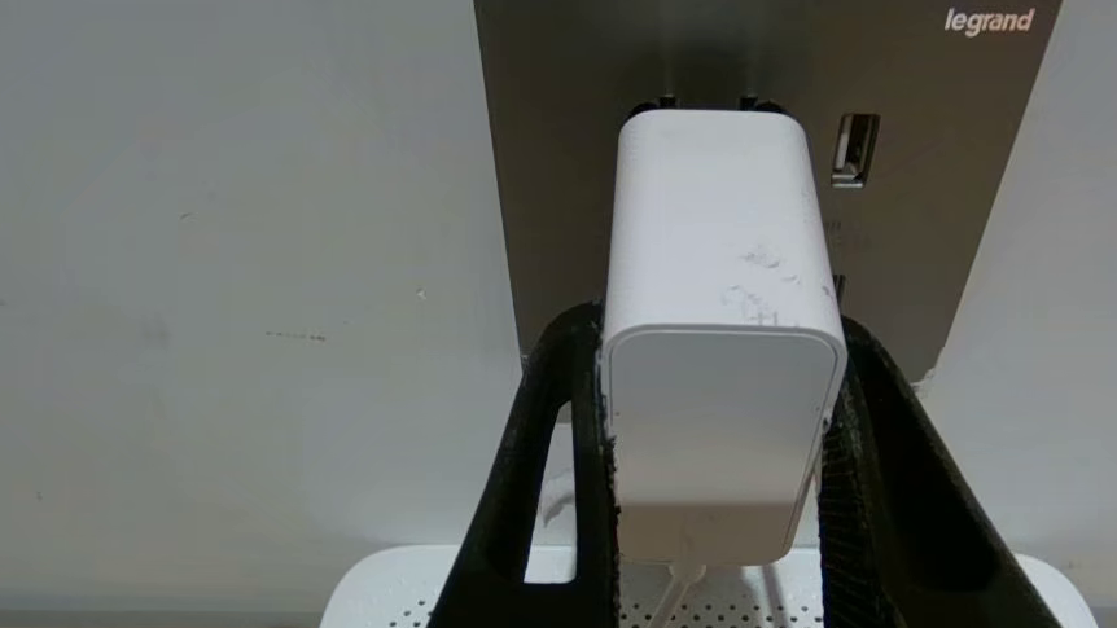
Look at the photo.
Would the white adapter make it through a 1 cm-wide passage? Yes or no? No.
How big is the white adapter along its longest side? Approximately 7.0 cm.
What's the camera depth reading for the white adapter? 10.5 cm, roughly.
